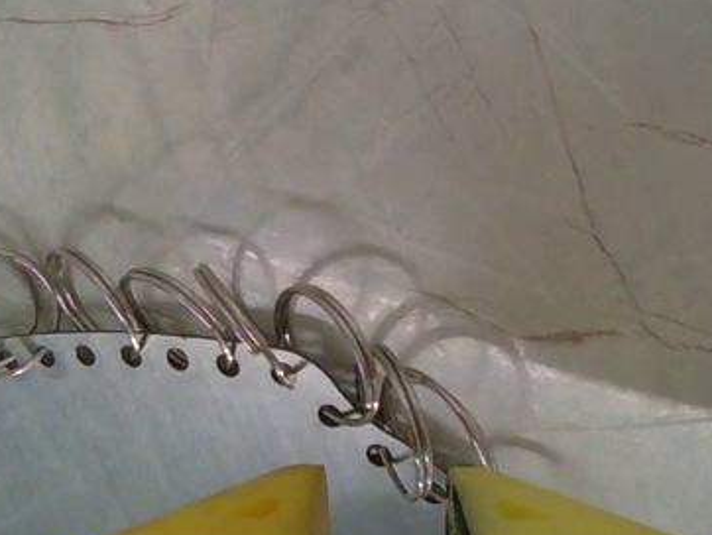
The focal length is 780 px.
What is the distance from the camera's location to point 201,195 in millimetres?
121

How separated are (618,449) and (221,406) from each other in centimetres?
6.6

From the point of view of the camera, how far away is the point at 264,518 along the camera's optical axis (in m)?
0.08

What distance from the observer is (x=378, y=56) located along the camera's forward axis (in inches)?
3.98

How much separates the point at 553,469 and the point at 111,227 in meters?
0.08

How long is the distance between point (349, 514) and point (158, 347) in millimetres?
44

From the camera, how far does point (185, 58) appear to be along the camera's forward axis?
0.11 m

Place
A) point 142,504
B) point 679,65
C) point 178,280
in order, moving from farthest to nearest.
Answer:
point 142,504 > point 178,280 > point 679,65

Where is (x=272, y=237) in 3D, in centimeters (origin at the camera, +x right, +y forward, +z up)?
(-1.3, 11.9, 0.5)

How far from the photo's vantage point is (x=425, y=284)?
0.367 feet

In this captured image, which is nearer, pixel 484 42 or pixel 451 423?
pixel 484 42

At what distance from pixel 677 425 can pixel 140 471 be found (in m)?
0.10

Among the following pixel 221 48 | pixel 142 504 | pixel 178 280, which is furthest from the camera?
pixel 142 504

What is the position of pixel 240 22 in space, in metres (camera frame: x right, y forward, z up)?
(-0.016, 0.107, 0.034)

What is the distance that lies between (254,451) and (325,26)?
0.07m

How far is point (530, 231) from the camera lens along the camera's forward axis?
103 millimetres

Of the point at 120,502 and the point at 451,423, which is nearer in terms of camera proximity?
the point at 451,423

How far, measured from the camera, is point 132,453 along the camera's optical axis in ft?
0.49

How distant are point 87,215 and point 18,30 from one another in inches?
1.25

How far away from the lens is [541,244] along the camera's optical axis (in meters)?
0.10

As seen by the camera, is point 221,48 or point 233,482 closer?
point 221,48

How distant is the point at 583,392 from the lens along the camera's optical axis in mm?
109

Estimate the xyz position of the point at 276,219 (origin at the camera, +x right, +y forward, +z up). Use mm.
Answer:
(-12, 117, 7)
